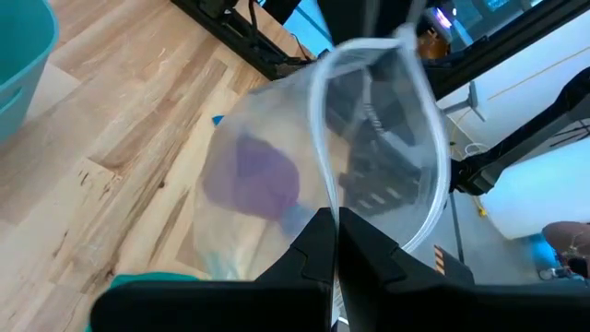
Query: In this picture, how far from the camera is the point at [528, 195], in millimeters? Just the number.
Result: 2679
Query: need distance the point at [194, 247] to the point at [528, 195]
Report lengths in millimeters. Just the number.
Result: 3224
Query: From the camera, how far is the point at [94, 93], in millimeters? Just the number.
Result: 341
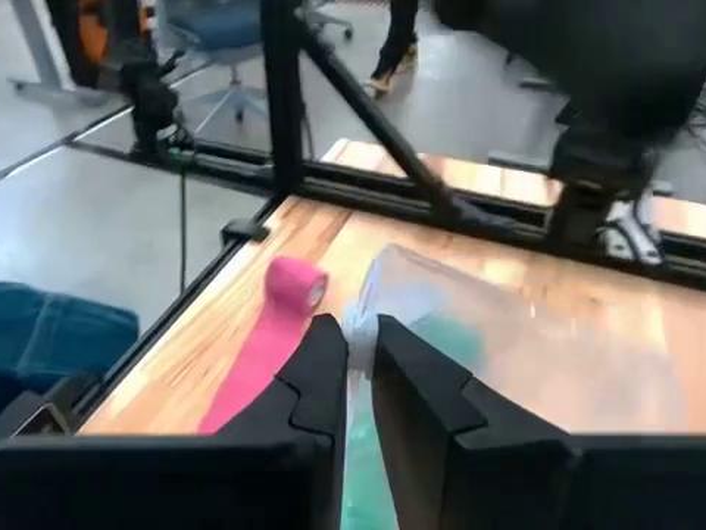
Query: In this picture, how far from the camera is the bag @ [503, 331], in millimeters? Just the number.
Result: 493
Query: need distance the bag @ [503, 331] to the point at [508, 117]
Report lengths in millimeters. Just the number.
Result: 2443
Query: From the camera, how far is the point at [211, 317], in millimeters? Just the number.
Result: 493
